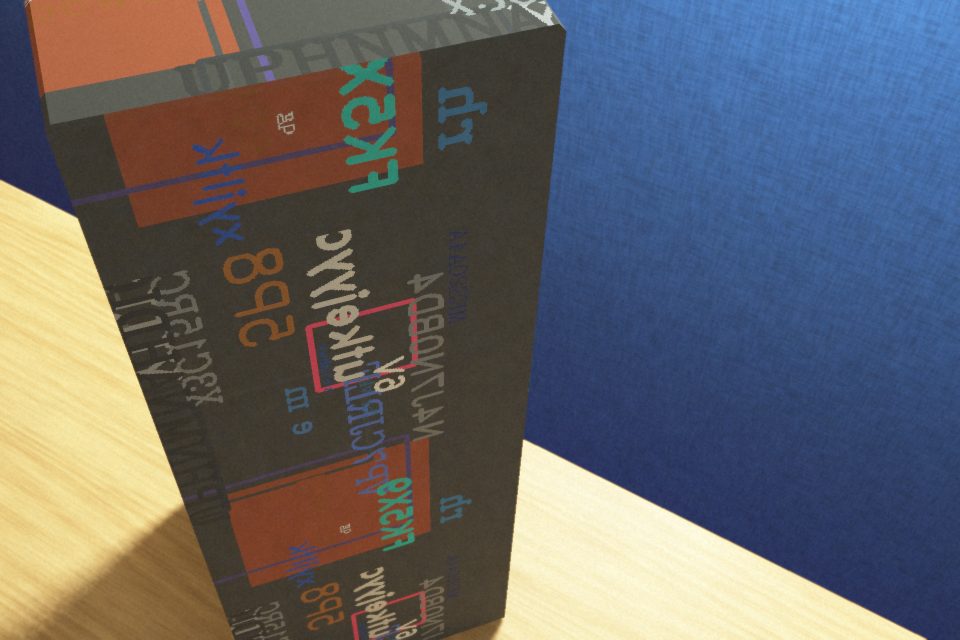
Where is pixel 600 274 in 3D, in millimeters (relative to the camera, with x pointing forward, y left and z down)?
(786, -90, -34)

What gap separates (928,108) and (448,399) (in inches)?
17.64

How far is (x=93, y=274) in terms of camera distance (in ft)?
1.25

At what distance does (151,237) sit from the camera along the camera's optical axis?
0.15 m

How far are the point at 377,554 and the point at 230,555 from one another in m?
0.04

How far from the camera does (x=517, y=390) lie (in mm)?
216

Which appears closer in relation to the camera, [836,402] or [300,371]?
[300,371]

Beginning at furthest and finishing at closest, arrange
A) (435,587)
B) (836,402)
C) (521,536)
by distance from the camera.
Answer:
(836,402) > (521,536) > (435,587)

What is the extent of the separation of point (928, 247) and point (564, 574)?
40.8 cm

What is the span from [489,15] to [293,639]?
174 millimetres

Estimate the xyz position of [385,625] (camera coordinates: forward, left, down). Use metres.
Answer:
(0.277, 0.025, 0.080)

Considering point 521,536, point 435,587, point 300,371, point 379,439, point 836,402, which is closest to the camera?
point 300,371

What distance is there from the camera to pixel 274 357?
181 mm

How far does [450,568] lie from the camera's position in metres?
0.27

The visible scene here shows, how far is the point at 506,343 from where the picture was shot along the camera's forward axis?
7.95 inches

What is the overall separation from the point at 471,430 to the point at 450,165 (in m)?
0.07

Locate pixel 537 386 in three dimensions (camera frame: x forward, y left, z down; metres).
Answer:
(0.928, -0.051, 0.059)

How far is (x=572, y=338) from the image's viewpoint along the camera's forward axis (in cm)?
85.6

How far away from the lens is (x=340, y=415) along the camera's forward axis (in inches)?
7.88

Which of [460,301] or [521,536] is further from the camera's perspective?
[521,536]

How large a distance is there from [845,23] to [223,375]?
0.47m

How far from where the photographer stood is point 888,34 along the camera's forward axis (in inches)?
21.48

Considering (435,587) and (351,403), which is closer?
(351,403)
